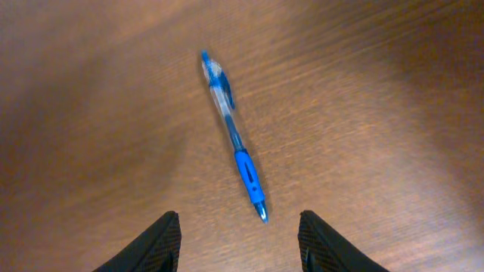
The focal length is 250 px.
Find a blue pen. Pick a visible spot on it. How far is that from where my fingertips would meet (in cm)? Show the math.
Where the fingertips would meet: pixel (239, 223), depth: about 9.5 cm
Blue pen: pixel (219, 85), depth: about 19.9 cm
Ahead = object depth - fingertip depth = 19.9 - 9.5 = 10.4 cm
Right of the fingertips: about -1.7 cm
Down from the fingertips: about -7.5 cm
Distance = sqrt(ahead^2 + right^2 + down^2) = sqrt(10.4^2 + (-1.7)^2 + (-7.5)^2) = 12.9 cm
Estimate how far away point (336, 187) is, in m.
0.182
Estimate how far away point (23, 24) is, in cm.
26.9
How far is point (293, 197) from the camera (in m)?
0.189
